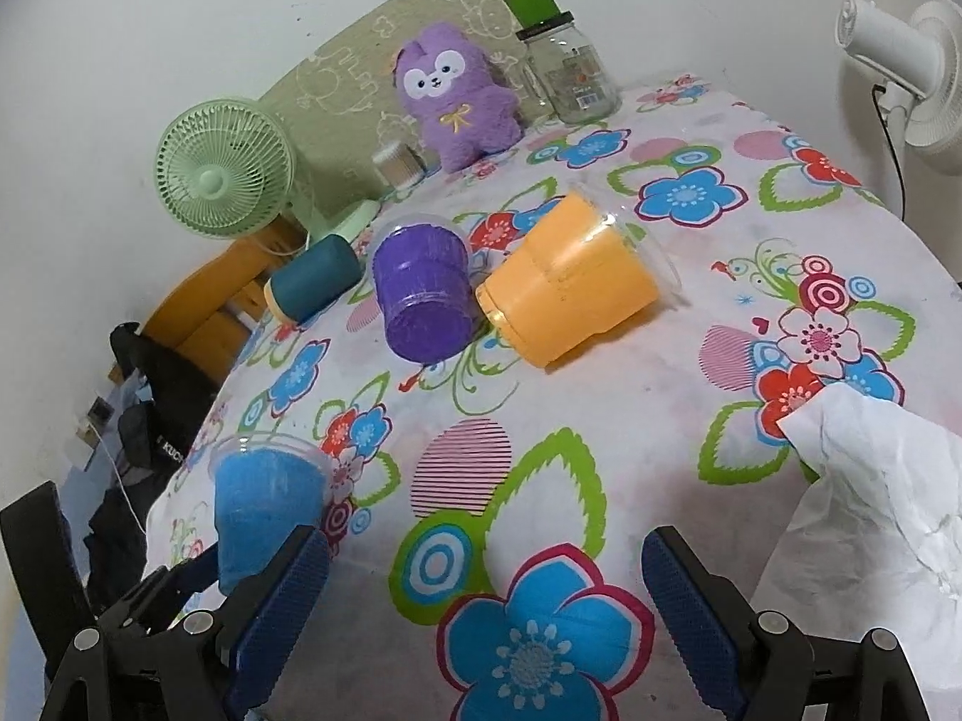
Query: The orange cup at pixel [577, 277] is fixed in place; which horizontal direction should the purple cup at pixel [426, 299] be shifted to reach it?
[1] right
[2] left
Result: 1
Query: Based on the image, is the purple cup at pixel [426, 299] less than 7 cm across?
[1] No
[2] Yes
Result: 2
